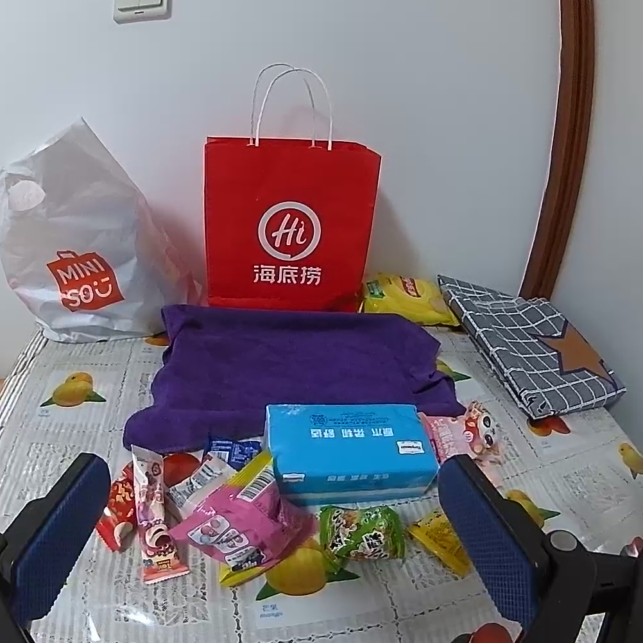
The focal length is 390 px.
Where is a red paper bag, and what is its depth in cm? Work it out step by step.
Position in the image: (292, 223)
Edge pixels: (204, 209), (373, 215)
Apparent span = sqrt((373 - 204)^2 + (215 - 209)^2) = 169 px
True span: about 22.4 cm
Distance = focal length * true span / apparent span = 390 * 22.4 / 169 = 51.7 cm
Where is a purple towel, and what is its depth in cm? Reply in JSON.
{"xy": [296, 371], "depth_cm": 50.8}
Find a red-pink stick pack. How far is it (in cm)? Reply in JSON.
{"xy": [154, 515], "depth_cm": 29.9}
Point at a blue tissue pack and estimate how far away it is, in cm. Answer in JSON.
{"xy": [350, 454], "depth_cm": 32.9}
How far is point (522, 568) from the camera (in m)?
0.059
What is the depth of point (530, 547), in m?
0.061
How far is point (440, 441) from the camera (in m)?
0.355
